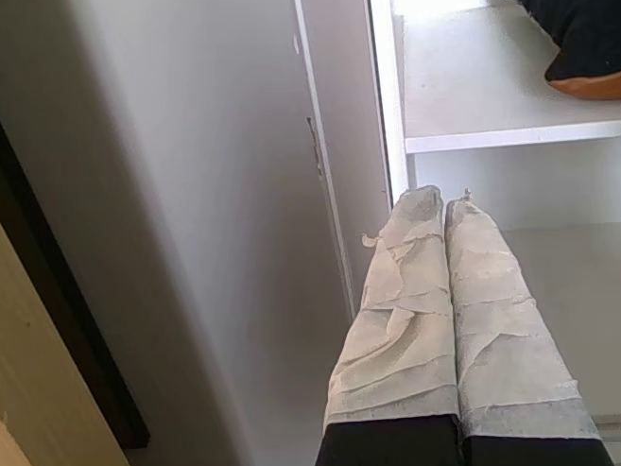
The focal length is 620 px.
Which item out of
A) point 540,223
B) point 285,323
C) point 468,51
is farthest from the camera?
point 540,223

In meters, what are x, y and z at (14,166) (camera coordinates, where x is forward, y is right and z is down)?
(0.459, -0.207, -0.047)

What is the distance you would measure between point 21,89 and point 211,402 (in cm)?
33.0

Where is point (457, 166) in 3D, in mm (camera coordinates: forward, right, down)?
(1029, 254, -113)

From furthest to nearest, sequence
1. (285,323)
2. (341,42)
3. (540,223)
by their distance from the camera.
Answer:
(540,223)
(285,323)
(341,42)

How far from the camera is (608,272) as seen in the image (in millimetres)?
1001

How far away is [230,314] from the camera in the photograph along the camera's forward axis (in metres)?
0.529

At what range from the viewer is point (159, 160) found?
1.453 feet

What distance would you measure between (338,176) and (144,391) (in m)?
0.317

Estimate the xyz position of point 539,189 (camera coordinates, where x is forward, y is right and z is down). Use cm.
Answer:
(106.7, 41.4, -7.9)

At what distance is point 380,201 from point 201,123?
0.135 m

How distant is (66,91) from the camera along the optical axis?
42.0 centimetres

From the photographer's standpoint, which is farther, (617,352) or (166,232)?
(617,352)

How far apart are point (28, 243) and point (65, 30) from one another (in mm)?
174

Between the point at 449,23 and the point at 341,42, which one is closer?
the point at 341,42

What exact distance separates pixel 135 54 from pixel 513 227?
866 mm

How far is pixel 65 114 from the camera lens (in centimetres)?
43.1

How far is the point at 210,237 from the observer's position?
1.577 feet

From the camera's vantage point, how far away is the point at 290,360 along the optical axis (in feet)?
1.828

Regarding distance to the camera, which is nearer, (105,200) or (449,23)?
(105,200)

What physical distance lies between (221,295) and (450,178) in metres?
0.618

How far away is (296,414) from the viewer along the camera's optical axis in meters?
0.606

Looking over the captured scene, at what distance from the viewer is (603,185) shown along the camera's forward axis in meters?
1.036
